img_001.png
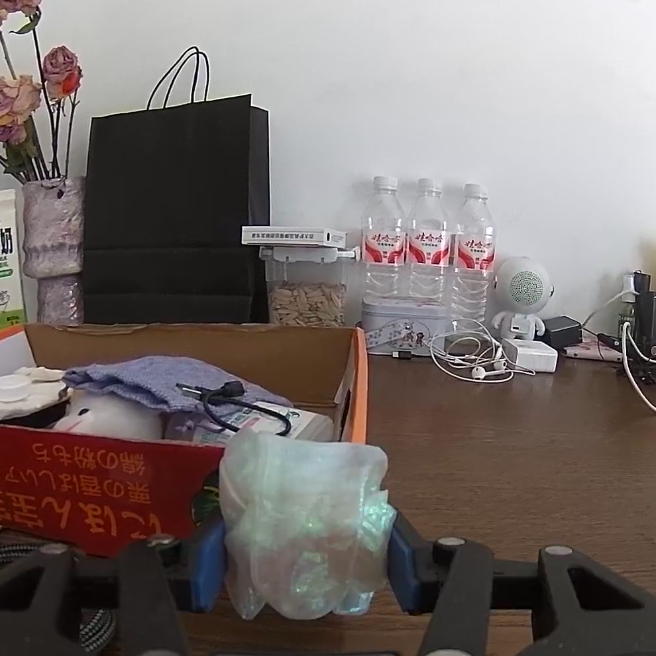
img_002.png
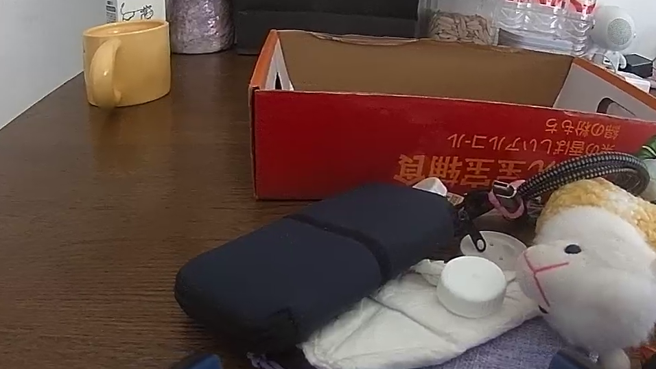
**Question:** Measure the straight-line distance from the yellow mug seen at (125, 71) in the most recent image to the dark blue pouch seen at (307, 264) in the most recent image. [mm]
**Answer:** 360 millimetres

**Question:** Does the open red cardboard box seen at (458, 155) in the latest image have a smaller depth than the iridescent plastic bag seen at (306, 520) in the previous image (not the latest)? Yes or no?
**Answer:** no

